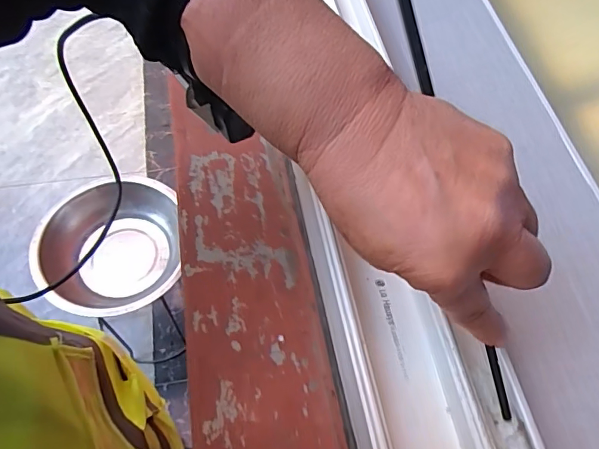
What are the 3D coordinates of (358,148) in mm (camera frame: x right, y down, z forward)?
(24, -31, 189)

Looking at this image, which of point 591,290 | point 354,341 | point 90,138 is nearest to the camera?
point 354,341

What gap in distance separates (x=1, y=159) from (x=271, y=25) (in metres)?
1.855

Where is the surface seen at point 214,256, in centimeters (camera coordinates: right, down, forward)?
(-6.3, 2.4, 34.8)

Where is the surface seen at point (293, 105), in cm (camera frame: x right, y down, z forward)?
(-0.3, -4.8, 18.9)

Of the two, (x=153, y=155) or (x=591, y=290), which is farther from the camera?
(x=153, y=155)

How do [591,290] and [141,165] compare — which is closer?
[591,290]

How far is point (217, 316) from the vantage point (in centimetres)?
32.4

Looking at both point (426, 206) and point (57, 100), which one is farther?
point (57, 100)

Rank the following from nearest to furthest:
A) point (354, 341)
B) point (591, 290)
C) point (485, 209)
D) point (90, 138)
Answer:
point (485, 209) < point (354, 341) < point (591, 290) < point (90, 138)

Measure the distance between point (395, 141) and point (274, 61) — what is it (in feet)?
0.187

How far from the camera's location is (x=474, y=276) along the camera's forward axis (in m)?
0.193

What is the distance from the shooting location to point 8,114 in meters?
1.838

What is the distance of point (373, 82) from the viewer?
0.626 feet

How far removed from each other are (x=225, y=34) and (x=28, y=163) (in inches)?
72.10

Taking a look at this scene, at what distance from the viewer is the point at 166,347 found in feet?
4.774

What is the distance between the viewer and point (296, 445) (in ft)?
0.944

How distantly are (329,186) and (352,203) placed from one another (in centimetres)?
1.2

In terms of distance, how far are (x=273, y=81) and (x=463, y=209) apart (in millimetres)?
89

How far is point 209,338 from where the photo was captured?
0.316 meters

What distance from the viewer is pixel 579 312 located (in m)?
0.323

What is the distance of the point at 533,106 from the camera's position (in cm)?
38.9

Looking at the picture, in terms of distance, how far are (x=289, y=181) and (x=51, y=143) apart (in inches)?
65.65
